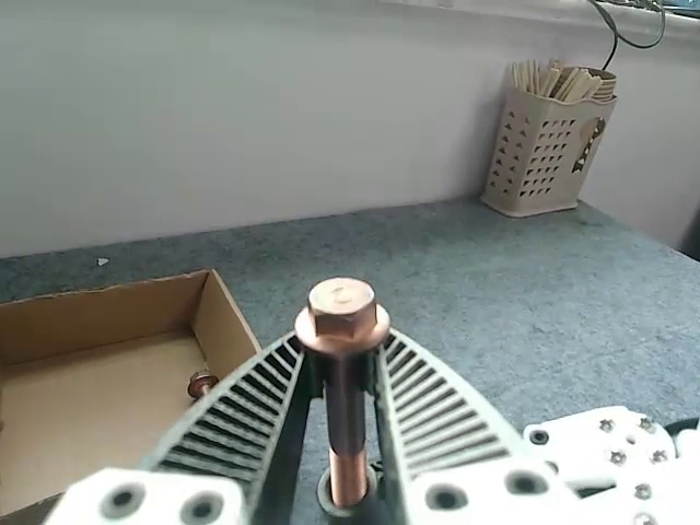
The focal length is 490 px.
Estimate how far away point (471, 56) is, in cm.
58.1
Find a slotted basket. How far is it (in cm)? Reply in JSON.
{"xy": [552, 136], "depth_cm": 61.2}
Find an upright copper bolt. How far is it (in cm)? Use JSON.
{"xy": [347, 439], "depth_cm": 12.8}
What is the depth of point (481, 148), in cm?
67.0
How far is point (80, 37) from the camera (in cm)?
38.4
